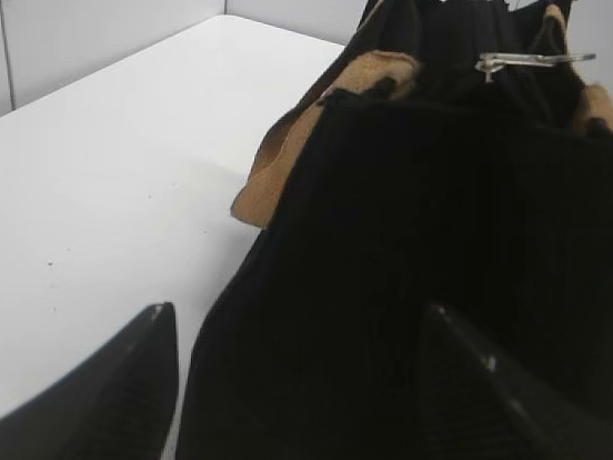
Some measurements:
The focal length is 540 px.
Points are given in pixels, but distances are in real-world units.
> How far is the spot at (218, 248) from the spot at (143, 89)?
21.5 cm
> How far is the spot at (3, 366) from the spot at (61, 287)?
4.9 cm
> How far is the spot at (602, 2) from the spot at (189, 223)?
65.4 cm
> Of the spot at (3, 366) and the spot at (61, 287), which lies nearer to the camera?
the spot at (3, 366)
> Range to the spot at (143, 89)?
46.2 cm
